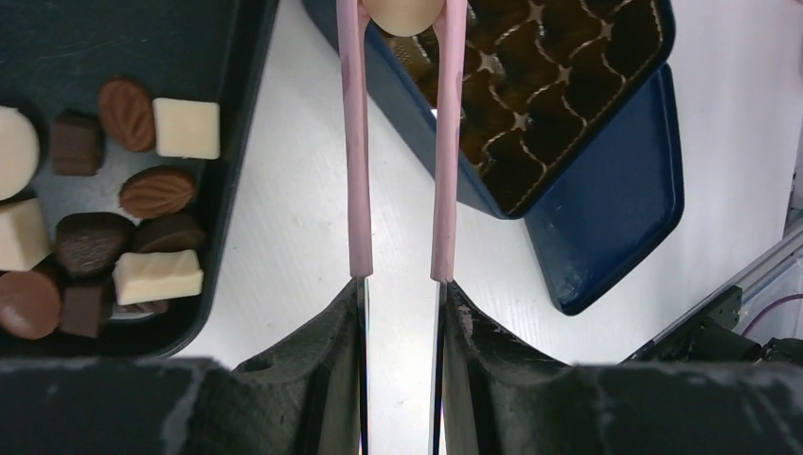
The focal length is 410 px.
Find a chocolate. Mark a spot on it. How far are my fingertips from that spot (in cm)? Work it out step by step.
Where the fingertips would meet: at (402, 280), depth ≈ 14.9 cm
Chocolate: at (157, 191), depth ≈ 20.0 cm
Forward = object depth - fingertip depth = 20.0 - 14.9 = 5.1 cm
Right of the fingertips ≈ -12.1 cm
Down from the fingertips ≈ -3.7 cm
Total distance = √(forward² + right² + down²) = √(5.1² + (-12.1)² + (-3.7)²) = 13.6 cm
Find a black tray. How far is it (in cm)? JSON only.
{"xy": [187, 46], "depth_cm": 20.0}
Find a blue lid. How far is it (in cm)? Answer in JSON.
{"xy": [603, 217], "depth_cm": 38.6}
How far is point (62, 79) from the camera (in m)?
0.182
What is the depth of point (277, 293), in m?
0.261
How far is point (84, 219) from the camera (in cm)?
19.6
